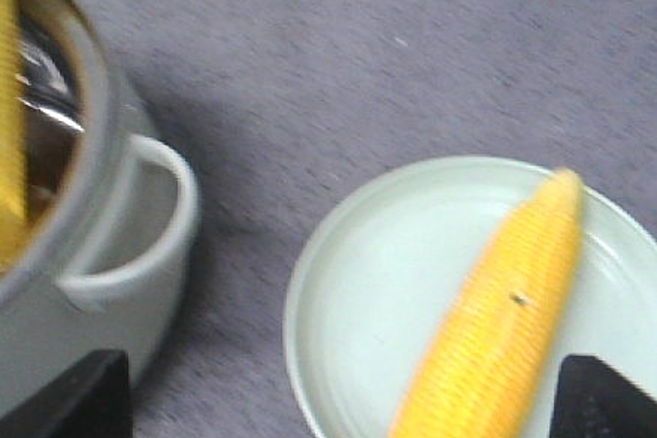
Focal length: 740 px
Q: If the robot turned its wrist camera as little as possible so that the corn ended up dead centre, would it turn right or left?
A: right
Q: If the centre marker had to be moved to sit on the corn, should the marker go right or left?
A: right
